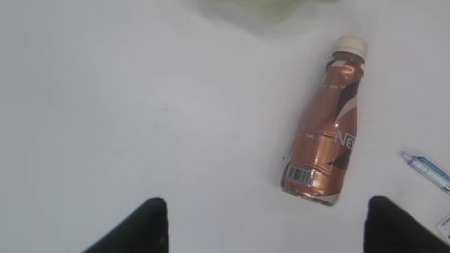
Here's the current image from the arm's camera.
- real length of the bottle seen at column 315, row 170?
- Approximately 16.2 cm
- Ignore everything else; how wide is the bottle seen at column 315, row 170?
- Approximately 4.9 cm
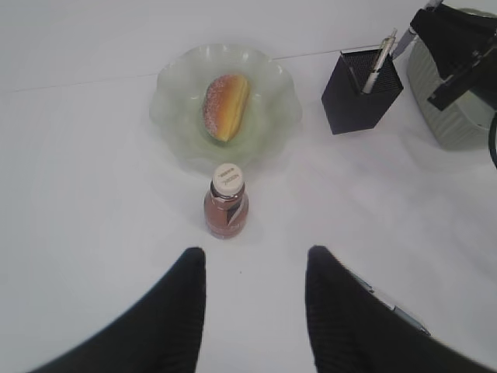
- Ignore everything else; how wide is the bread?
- Approximately 5.9 cm
